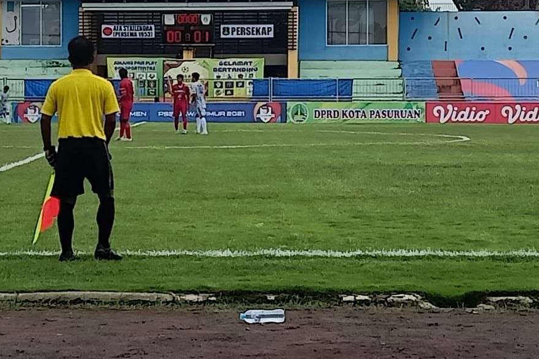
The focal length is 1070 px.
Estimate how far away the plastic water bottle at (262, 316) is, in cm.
680.1
